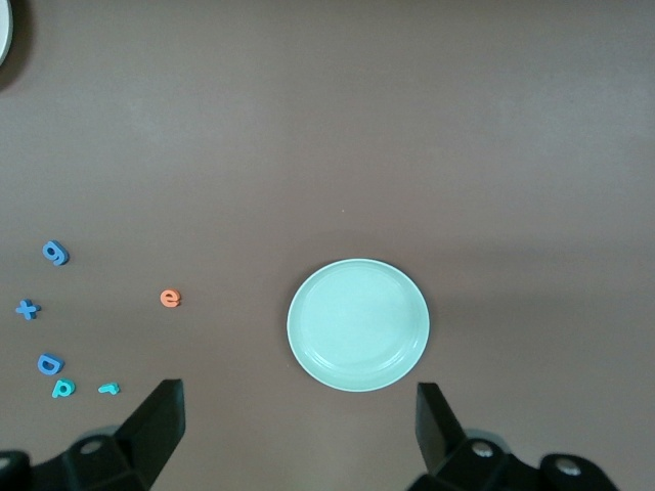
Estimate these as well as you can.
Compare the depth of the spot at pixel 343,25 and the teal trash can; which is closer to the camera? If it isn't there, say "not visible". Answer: not visible
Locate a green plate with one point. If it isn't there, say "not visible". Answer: 358,323
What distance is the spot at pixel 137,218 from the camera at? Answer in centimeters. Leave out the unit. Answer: 54.8
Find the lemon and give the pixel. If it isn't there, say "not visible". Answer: not visible
